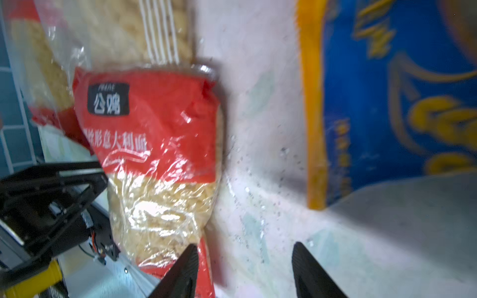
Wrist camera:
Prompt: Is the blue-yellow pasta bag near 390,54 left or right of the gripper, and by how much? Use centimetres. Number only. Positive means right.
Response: +7.9

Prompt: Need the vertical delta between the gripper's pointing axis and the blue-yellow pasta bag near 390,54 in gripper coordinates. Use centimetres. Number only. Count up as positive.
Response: +9.2

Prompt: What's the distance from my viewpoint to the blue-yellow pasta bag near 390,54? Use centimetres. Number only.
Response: 8.8

